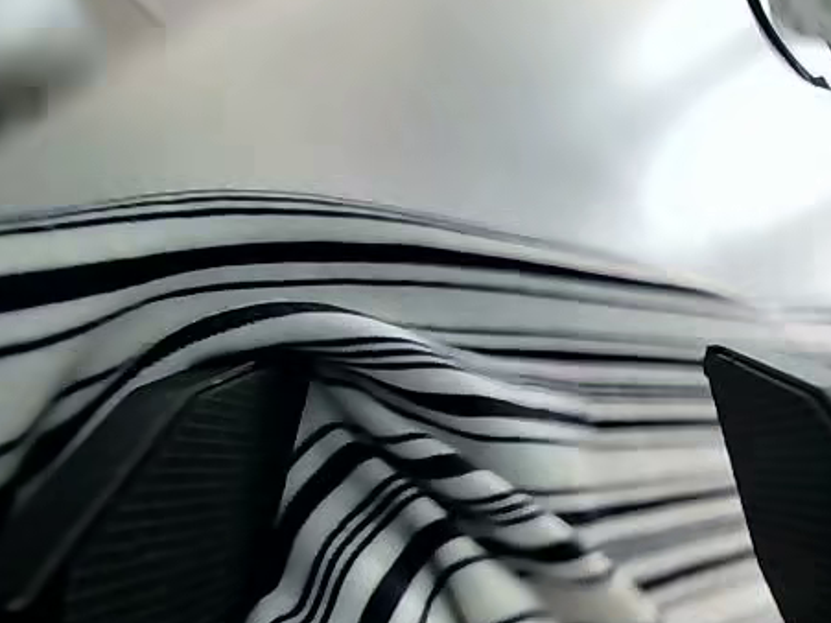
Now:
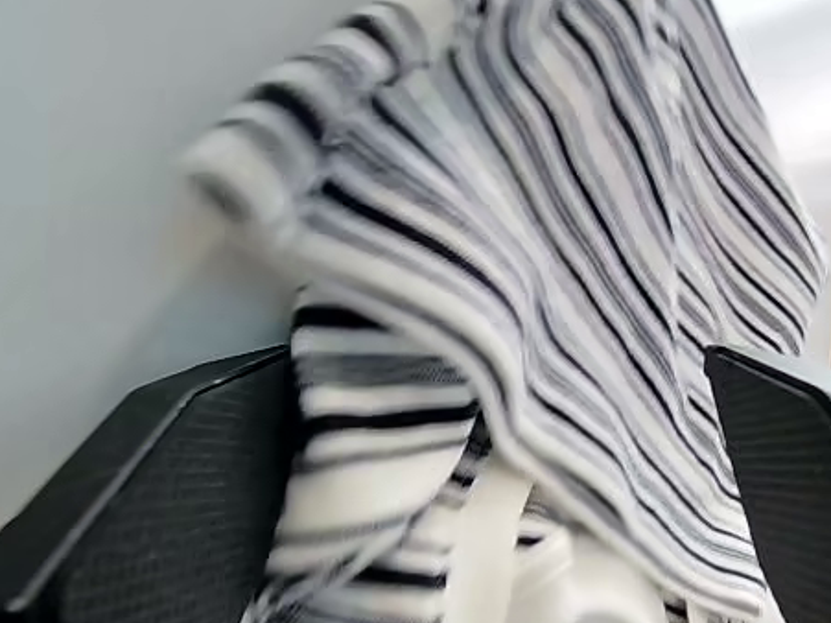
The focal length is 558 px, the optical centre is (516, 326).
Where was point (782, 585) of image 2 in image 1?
on the gripper
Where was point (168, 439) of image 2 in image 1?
on the gripper
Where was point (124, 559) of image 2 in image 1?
on the gripper
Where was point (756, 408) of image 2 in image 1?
on the gripper
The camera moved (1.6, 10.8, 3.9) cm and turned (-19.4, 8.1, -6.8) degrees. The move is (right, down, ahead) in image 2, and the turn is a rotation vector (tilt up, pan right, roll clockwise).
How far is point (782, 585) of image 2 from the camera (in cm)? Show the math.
Same point in image 1: it moves with the camera, so can't triangulate
Estimated depth ≈ 7.8 cm
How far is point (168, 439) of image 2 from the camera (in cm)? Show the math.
Same point in image 1: it moves with the camera, so can't triangulate
Estimated depth ≈ 6.2 cm
